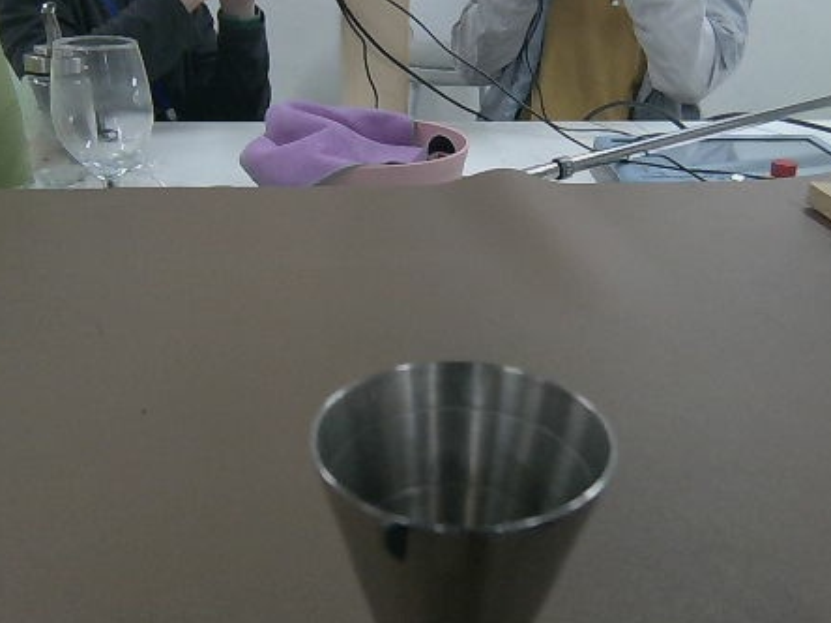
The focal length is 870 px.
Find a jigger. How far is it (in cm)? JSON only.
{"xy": [466, 470], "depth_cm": 15.5}
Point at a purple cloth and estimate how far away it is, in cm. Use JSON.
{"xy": [309, 143], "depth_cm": 74.3}
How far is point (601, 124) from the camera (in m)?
1.331
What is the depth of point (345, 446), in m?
0.144
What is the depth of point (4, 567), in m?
0.269
